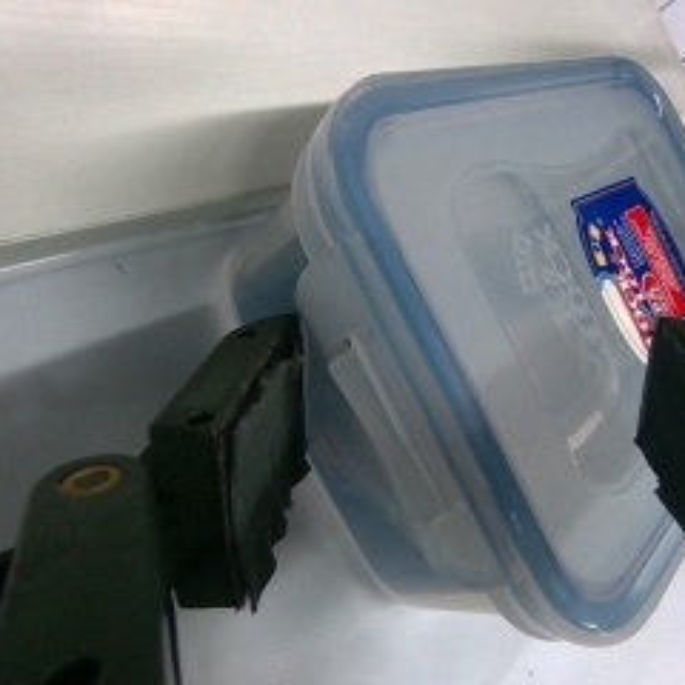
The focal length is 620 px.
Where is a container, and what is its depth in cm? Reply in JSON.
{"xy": [506, 215], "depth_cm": 10.0}
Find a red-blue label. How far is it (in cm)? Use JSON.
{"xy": [632, 255], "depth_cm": 12.2}
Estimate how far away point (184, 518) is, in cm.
6.5
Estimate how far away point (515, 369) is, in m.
0.092
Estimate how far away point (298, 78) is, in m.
0.131
